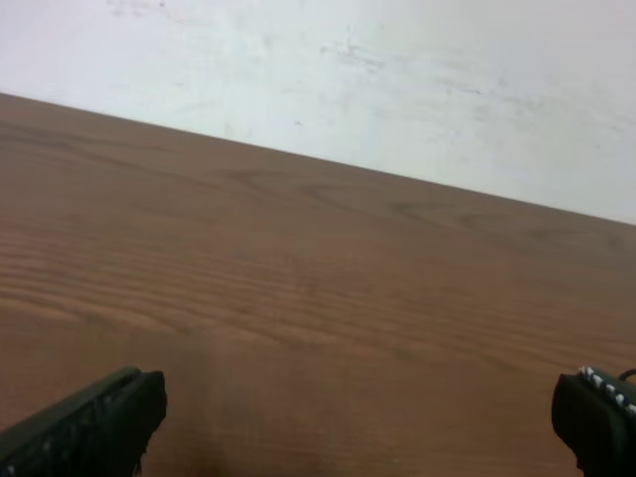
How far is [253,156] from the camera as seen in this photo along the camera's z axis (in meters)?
0.563

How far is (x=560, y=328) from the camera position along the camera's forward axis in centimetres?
39.8

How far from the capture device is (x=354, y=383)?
301 millimetres

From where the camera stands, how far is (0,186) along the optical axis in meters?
0.405

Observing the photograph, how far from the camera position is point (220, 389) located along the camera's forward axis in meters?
0.279

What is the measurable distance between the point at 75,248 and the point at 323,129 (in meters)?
0.329

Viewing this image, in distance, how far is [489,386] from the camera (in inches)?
12.67

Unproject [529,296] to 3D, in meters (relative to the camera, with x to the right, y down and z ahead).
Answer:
(0.220, 0.061, 0.432)

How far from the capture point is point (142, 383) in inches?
3.87

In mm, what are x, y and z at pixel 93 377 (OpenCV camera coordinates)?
(-133, 82, 271)

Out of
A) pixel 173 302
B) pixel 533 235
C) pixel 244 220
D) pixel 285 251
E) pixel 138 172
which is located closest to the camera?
pixel 173 302

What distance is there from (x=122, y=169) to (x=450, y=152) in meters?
0.407

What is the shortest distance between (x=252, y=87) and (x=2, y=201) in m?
0.289

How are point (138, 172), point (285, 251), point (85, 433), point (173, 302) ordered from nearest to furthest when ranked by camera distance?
point (85, 433) < point (173, 302) < point (285, 251) < point (138, 172)

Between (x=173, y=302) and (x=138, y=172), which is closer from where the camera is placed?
(x=173, y=302)

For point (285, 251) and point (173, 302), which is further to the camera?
point (285, 251)

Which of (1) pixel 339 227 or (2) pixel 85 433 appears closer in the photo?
(2) pixel 85 433

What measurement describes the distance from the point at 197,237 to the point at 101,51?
29.2 centimetres

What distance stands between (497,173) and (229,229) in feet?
1.305

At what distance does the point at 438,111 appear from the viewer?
563mm

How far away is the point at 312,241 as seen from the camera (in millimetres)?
434

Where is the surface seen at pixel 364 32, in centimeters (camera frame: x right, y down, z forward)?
(5.7, -24.6, 51.6)

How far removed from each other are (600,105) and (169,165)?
1.843 ft
